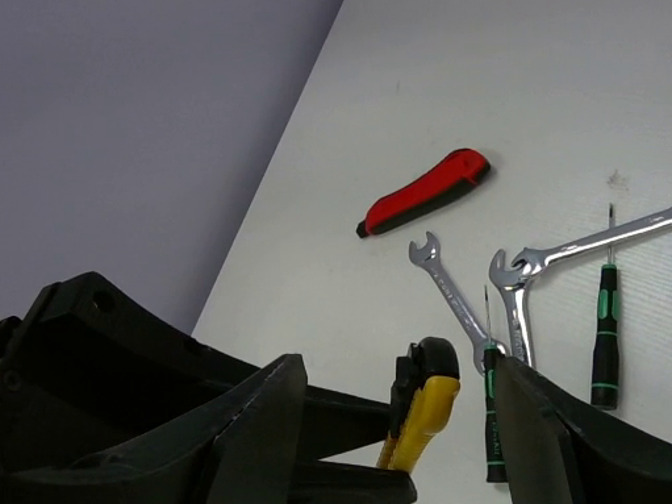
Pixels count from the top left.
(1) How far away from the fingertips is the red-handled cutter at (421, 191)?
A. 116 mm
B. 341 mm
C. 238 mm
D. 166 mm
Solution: B
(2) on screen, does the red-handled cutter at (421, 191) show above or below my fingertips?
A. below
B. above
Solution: B
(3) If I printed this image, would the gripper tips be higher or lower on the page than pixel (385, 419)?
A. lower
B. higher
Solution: B
